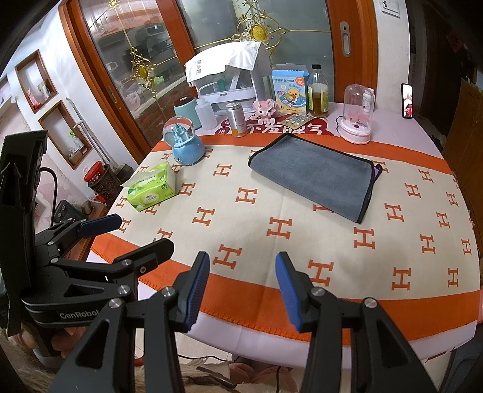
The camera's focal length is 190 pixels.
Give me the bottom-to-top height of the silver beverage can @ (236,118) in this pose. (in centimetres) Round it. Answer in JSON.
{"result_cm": 11}
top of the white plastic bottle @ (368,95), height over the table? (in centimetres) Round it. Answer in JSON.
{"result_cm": 16}
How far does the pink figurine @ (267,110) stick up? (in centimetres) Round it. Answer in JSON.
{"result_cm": 8}
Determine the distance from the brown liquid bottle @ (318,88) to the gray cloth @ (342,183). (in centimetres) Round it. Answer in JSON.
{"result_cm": 36}
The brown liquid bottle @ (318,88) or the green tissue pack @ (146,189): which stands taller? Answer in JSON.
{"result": "brown liquid bottle"}
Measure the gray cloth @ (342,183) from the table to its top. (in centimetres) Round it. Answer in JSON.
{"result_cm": 3}
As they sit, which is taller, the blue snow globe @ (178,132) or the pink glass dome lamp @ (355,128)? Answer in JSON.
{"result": "pink glass dome lamp"}
